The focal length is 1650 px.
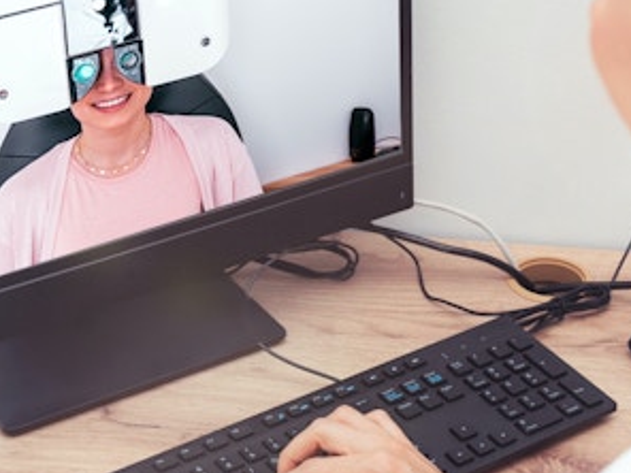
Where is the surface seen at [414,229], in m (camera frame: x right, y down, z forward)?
(0.10, -0.01, 1.60)

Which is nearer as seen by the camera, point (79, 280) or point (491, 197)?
point (79, 280)

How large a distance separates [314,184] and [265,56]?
13 cm

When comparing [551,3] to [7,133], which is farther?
[551,3]

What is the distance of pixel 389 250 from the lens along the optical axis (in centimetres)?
155

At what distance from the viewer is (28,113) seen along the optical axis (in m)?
1.22

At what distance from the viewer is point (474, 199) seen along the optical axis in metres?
1.58

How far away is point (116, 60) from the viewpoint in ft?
4.07

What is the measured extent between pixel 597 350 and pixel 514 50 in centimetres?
30

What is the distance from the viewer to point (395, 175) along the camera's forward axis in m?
1.45

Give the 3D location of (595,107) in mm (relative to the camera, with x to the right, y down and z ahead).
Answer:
(260, -120, 1527)

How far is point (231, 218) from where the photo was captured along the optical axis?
1.37m

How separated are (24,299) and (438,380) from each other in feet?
1.09

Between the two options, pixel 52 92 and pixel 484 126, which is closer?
pixel 52 92

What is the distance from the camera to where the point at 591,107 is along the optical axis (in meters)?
1.53

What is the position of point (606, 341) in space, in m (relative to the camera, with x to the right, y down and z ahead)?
(0.25, 0.09, 1.40)

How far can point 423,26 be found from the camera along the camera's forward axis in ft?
4.93

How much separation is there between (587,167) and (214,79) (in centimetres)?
43

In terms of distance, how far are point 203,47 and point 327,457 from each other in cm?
33

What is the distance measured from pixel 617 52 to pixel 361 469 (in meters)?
0.44

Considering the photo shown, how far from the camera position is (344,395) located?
1.29 m
